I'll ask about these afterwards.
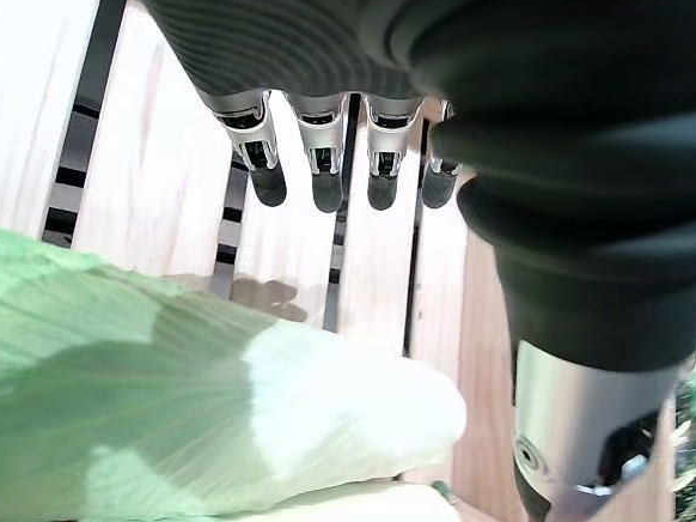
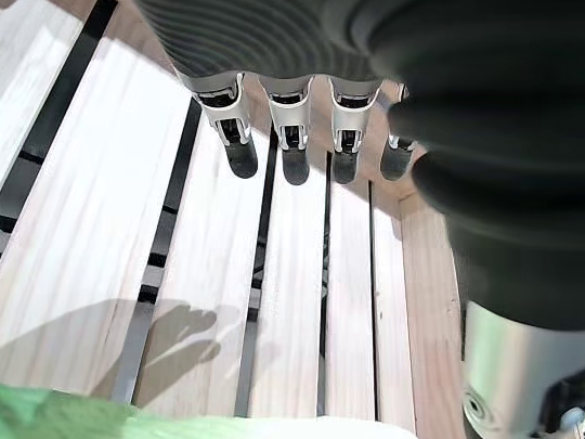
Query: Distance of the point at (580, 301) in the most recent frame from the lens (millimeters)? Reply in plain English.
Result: The depth is 62 mm.
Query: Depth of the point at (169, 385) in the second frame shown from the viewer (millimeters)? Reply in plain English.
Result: The point at (169, 385) in the second frame shown sits about 215 mm away.
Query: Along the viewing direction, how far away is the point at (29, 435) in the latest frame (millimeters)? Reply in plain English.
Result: It's about 140 mm away.
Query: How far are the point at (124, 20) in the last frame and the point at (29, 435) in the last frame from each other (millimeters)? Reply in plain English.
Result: It's about 272 mm.
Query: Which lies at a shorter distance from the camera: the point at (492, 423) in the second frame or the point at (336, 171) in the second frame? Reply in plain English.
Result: The point at (492, 423) in the second frame is in front.
